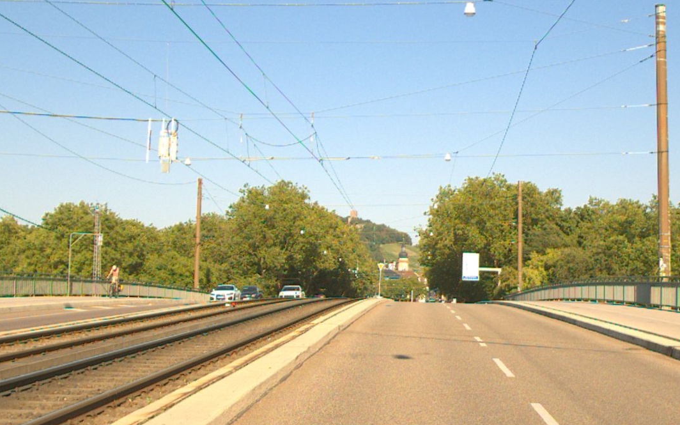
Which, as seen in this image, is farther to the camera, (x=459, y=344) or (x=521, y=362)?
(x=459, y=344)

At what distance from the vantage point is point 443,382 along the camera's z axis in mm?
13685

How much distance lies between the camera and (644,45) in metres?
40.1

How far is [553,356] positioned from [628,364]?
1.68 m

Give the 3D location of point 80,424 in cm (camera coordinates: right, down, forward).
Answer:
(-236, 184, 961)

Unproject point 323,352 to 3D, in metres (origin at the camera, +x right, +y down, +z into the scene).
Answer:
(-0.28, 2.35, 18.21)

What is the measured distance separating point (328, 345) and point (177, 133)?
930 inches

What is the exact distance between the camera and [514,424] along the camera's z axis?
9971 mm

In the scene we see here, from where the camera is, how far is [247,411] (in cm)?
1082

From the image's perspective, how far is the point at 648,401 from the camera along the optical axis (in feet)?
38.3

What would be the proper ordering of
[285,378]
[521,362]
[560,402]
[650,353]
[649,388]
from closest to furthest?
1. [560,402]
2. [649,388]
3. [285,378]
4. [521,362]
5. [650,353]

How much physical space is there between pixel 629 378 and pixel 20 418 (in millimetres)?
8135

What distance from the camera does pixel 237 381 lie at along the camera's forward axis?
40.2 ft

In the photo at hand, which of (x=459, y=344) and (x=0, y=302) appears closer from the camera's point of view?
(x=459, y=344)

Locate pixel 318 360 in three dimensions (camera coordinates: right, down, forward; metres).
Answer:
(-0.34, 2.27, 16.72)

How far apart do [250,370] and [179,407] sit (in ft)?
11.3

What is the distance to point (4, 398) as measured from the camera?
11694mm

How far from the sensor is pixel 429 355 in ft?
58.1

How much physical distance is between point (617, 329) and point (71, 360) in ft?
42.9

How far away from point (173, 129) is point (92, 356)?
25259 millimetres

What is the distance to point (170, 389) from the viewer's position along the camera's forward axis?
41.9 feet

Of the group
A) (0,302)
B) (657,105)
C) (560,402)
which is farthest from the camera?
(0,302)

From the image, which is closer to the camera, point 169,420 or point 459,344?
point 169,420
